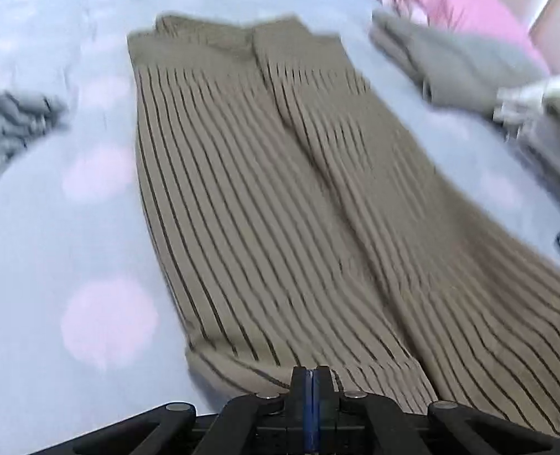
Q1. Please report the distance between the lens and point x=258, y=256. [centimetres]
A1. Approx. 30.5 centimetres.

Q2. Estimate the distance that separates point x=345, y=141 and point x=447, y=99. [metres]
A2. Approx. 0.296 metres.

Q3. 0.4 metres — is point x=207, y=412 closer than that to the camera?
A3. Yes.

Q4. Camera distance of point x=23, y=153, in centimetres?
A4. Approx. 34.4 centimetres.

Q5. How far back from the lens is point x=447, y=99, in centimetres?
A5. Approx. 60.2 centimetres.

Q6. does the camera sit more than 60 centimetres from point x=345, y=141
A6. No.

